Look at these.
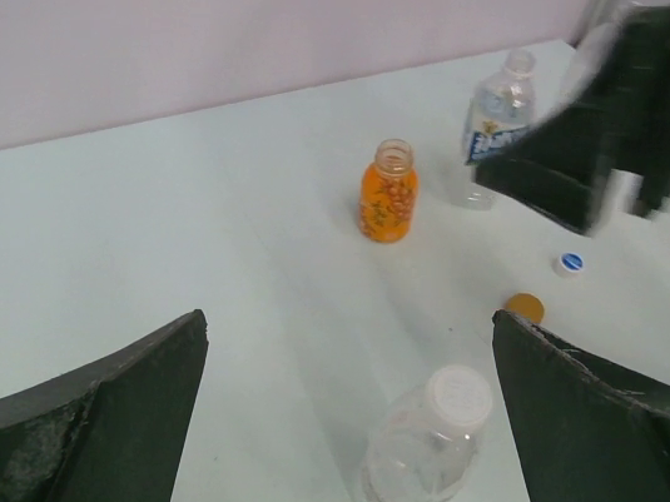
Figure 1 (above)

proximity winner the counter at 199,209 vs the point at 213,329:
The point at 213,329.
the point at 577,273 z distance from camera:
550mm.
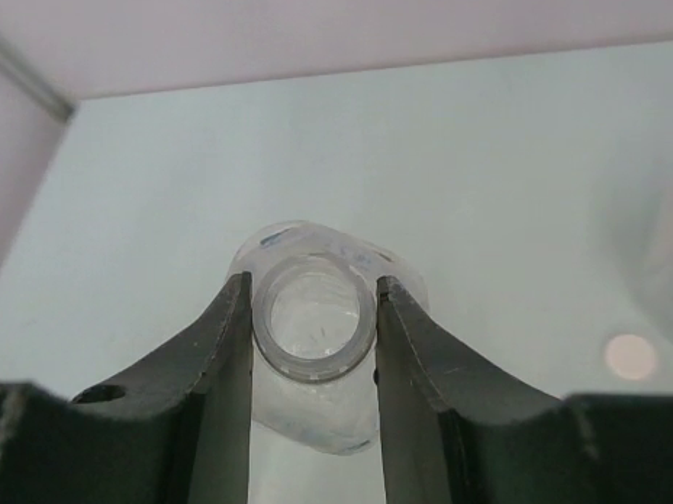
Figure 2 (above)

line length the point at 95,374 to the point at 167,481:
664mm.
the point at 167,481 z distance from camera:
61mm.
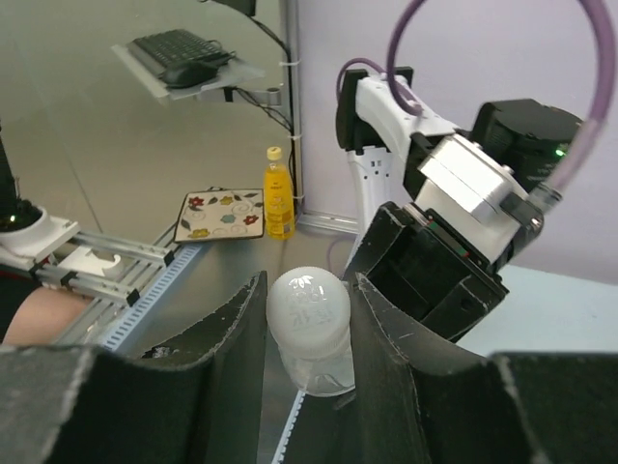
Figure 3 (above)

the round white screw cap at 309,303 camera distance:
136mm.
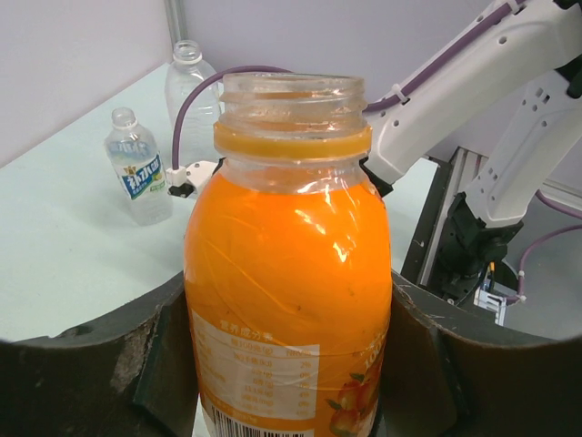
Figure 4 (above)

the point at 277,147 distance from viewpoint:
82mm.
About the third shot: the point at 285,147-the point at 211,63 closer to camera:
The point at 211,63.
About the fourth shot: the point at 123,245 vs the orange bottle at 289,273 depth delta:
471mm.
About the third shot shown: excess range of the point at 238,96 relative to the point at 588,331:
136mm.
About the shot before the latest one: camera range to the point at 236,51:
799mm.
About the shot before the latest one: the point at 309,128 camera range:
845mm.
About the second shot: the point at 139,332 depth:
664mm.
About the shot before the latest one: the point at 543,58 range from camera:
635mm.
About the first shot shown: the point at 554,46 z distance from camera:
885mm.
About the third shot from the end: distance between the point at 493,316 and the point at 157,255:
415mm.
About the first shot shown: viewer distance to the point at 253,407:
447mm.
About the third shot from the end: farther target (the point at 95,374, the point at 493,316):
The point at 95,374.
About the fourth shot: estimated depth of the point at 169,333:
94mm.
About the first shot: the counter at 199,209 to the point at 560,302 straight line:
431mm.
